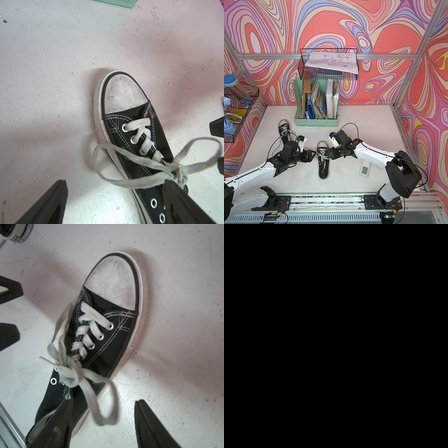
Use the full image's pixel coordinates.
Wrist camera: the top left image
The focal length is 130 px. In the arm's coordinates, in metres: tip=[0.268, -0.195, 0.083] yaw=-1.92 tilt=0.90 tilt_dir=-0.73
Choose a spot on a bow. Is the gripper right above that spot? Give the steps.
Bow: at (178, 169)
Spot straight below the gripper: (88, 179)
Offset right in the picture ~ 0.087 m
Offset up in the picture ~ 0.009 m
Picture right, in the arm's axes = (cos(yaw), sin(yaw)) = (cos(-1.92), sin(-1.92)) = (-0.342, -0.940)
Picture up, in the arm's axes = (-sin(yaw), cos(yaw)) = (0.940, -0.342)
Move = offset right * picture right + offset up * picture up = 0.087 * (-0.342, -0.940) + 0.009 * (0.940, -0.342) = (-0.021, -0.085) m
New position = tip + move = (0.268, -0.195) + (-0.021, -0.085) = (0.247, -0.280) m
Distance to move = sqrt((-0.021)**2 + (-0.085)**2) = 0.088 m
Lined up (within 0.02 m)? 0.088 >= 0.02, so no
